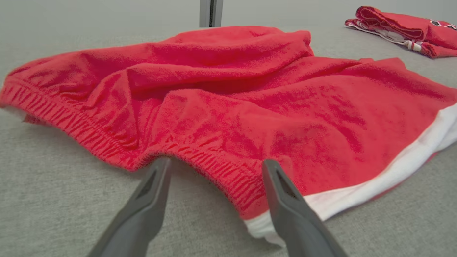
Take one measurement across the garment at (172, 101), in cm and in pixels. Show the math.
True size ≈ 27.5 cm
Opposite edges: (33, 61), (412, 172)
Size in pixels = √((412 − 33)² + (172 − 61)²) = 395 px
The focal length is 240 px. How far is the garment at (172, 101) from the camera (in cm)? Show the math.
Distance from the camera = focal length × true size / size in pixels = 240 × 27.5 / 395 = 16.7 cm
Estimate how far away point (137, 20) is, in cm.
62.4
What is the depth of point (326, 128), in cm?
17.6
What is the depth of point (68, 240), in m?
0.124
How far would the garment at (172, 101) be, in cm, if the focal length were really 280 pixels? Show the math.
Distance from the camera = focal length × true size / size in pixels = 280 × 27.5 / 395 = 19.5 cm
